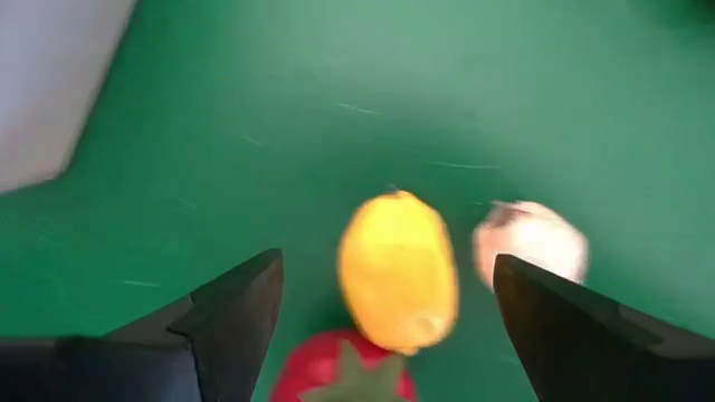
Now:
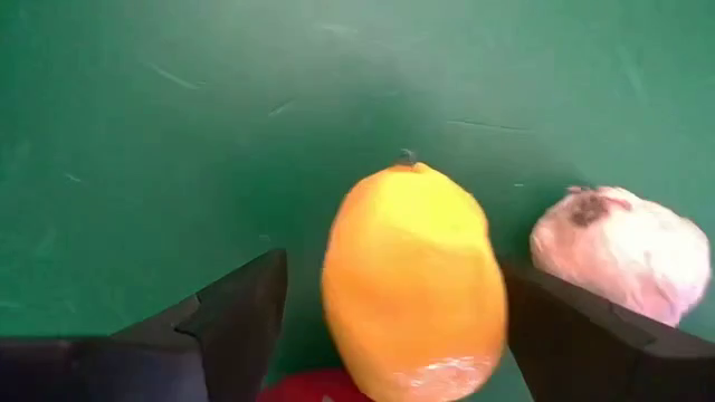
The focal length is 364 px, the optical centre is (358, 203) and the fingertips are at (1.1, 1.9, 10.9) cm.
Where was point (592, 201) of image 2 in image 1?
[506, 212]
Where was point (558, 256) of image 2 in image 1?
[485, 246]
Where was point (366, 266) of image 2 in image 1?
[364, 258]
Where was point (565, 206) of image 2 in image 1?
[493, 215]
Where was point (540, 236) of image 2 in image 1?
[477, 233]
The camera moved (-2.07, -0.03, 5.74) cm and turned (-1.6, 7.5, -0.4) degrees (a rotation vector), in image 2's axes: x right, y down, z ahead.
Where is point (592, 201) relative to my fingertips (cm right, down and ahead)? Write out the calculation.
Match in image 1: (506, 212)
Lens distortion: small
Without the rotation = (506, 212) rotated by (1.6, -7.5, 0.4) degrees = (453, 202)
Parallax in x = 453 − 592 = -139 px
Pixels from centre = 453 − 358 = 95 px
Depth = (focal length × move right − pixels from centre × move ahead) / parallax = (364 × (-2.07) − 95 × 5.74) / (-139) = (-753.48 − 545.3) / (-139) = -1298.78 / (-139) = 9.3 cm
Right of the camera = (x − centre x) × depth / focal length = (592 − 358) × 9.3 / 364 = 6.0 cm
Down from the camera = (y − centre y) × depth / focal length = (201 − 203) × 9.3 / 364 = -0.1 cm
From the fingertips = (right, down, depth) − fingertips = (6.0, -0.1, 9.3) − (1.1, 1.9, 10.9) = (4.9, -2.0, -1.6) cm
Between the fingers? no
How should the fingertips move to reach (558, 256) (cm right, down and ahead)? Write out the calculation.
Match in image 1: (485, 246)
Lens distortion: small
Without the rotation = (485, 246) rotated by (1.6, -7.5, 0.4) degrees = (433, 235)
Parallax in x = 433 − 558 = -125 px
Pixels from centre = 433 − 358 = 75 px
Depth = (focal length × move right − pixels from centre × move ahead) / parallax = (364 × (-2.07) − 75 × 5.74) / (-125) = (-753.48 − 430.5) / (-125) = -1183.98 / (-125) = 9.5 cm
Right of the camera = (x − centre x) × depth / focal length = (558 − 358) × 9.5 / 364 = 5.2 cm
Down from the camera = (y − centre y) × depth / focal length = (256 − 203) × 9.5 / 364 = 1.4 cm
From the fingertips = (right, down, depth) − fingertips = (5.2, 1.4, 9.5) − (1.1, 1.9, 10.9) = (4.1, -0.5, -1.4) cm
Between the fingers? maybe
